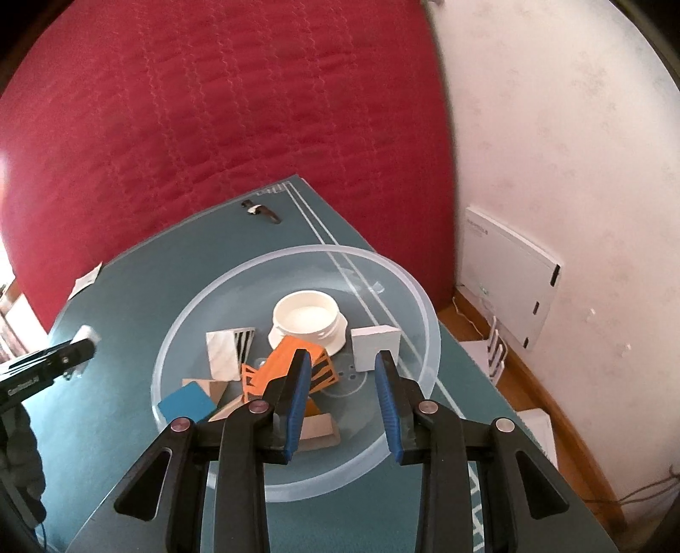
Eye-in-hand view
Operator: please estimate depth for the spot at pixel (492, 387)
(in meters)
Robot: Approx. 0.153 meters.
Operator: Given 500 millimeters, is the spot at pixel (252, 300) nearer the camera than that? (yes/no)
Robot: Yes.
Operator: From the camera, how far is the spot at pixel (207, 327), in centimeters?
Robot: Approx. 23.0 centimeters.
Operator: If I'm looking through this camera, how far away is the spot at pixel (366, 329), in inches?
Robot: Approx. 6.6 inches.
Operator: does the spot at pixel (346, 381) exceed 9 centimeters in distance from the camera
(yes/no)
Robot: Yes.
